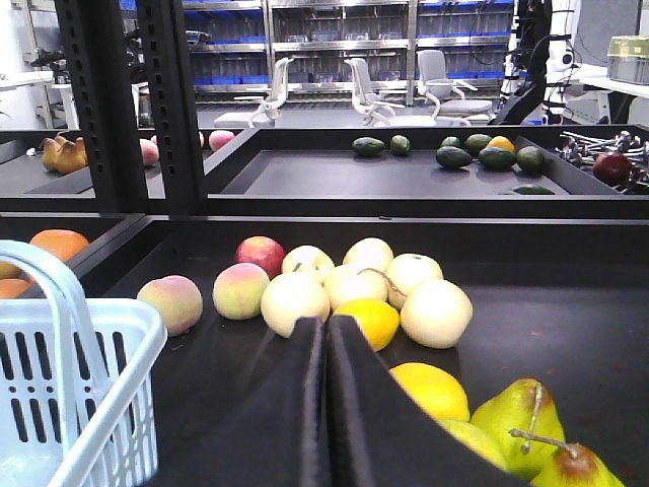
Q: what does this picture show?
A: a robot gripper's view of fruit spread on a black surface, with a pale basket at the left and office chairs and metal shelving in the background.
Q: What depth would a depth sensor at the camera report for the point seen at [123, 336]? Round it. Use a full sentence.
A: The point seen at [123, 336] appears at a camera distance of 41 centimetres.
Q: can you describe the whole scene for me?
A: a dark gripper reaches in from the bottom over a black surface holding peaches, pale round fruits, yellow fruits and pears, with a light-colored plastic basket on the left. behind it are more black trays, one with dark green fruits or vegetables on it. farther back there are light-colored chairs and metal shelves.
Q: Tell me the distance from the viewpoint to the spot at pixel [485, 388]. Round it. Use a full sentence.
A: The camera depth at the spot at pixel [485, 388] is 53 centimetres.
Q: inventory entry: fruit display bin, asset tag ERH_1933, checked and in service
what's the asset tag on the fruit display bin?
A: the asset tag is ERH_1933.
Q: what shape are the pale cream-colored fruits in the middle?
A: roundish, like balls
